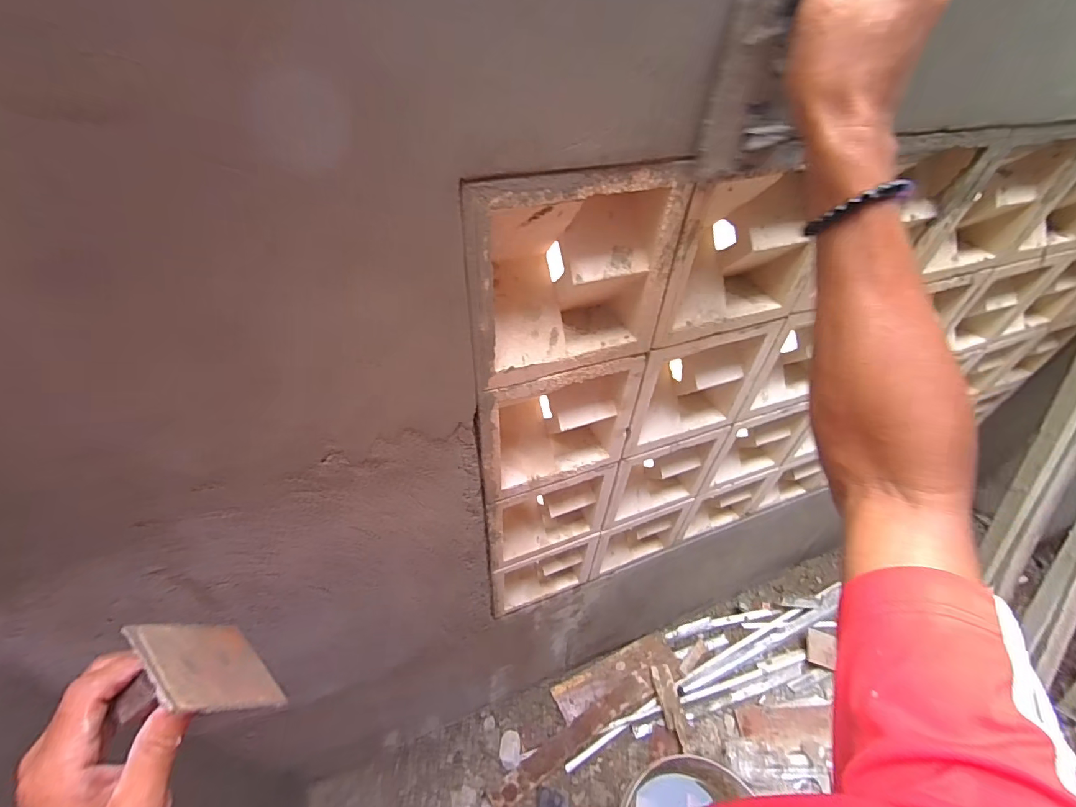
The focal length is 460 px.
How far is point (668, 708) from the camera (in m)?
1.266
